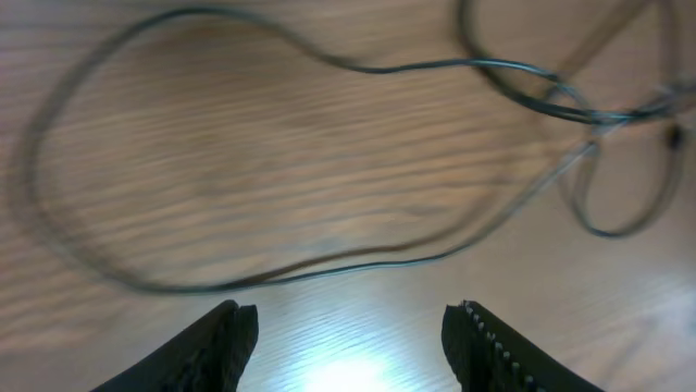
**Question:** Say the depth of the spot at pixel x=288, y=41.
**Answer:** 279mm

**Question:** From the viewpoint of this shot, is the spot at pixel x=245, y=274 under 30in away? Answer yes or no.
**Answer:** Yes

